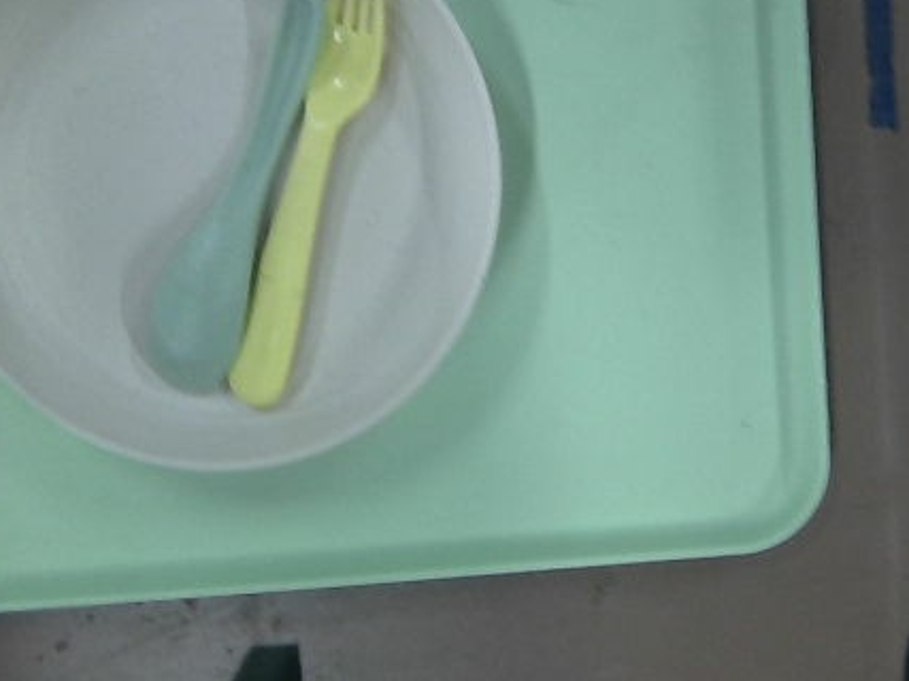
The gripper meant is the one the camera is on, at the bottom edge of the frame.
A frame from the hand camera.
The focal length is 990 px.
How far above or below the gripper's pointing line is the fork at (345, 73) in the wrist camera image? Should be 11.8 cm up.
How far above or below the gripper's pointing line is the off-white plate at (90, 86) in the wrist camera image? Should be 11.5 cm up.
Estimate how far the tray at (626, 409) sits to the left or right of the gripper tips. Looks like 2.6 cm to the right.
